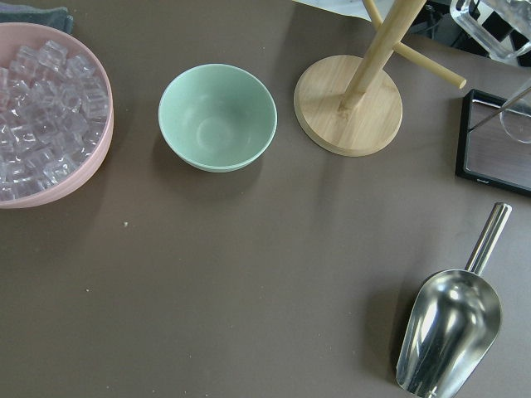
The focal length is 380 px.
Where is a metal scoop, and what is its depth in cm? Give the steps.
Location: (448, 332)
Edge pixels: (421, 286), (502, 313)
Size in pixels = √((502 − 421)² + (313 − 286)²) = 85 px
True size ≈ 9.1 cm
Depth = focal length × true size ÷ size in pixels = 380 × 9.1 ÷ 85 = 40.7 cm
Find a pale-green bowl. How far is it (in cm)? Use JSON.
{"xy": [217, 115], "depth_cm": 48.6}
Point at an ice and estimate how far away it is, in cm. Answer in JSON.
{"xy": [41, 115], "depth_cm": 42.2}
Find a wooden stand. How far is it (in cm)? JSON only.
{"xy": [348, 104], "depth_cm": 50.0}
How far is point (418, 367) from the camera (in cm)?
42.3
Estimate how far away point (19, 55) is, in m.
0.415
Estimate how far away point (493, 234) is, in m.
0.441
